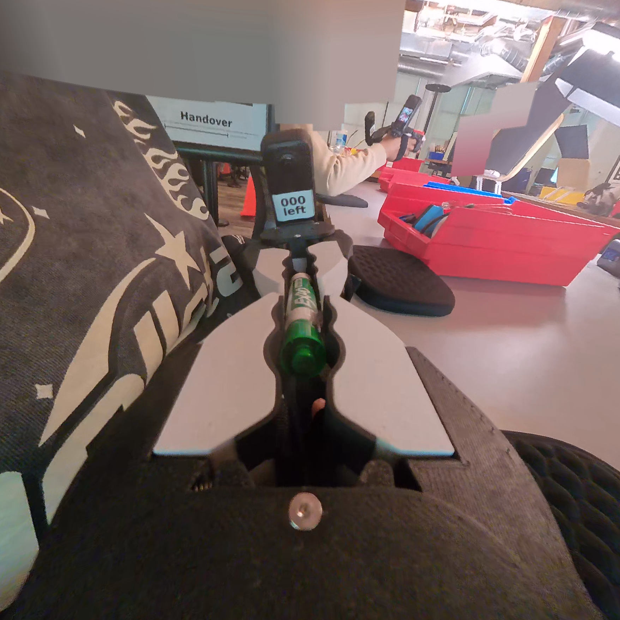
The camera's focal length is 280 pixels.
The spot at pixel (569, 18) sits 360 cm from the camera.
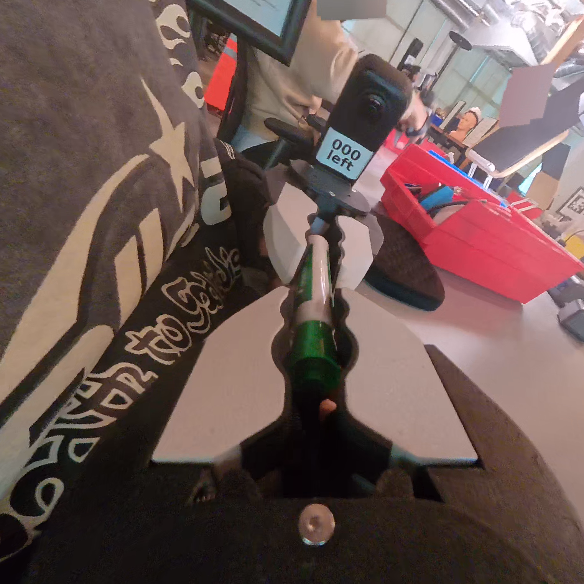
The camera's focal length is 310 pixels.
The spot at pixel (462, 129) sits 369 cm from the camera.
